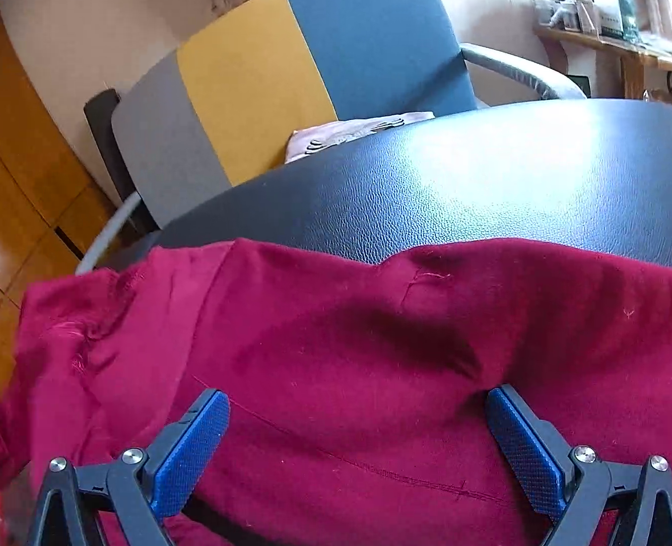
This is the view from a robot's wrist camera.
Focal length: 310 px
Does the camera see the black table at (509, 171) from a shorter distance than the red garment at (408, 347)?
No.
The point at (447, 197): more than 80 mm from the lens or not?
Yes.
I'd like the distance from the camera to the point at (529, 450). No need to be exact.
7 cm.
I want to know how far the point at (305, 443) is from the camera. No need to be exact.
11 cm.
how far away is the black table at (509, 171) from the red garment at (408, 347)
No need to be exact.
16 cm.
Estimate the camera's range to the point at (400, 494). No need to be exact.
9 cm.
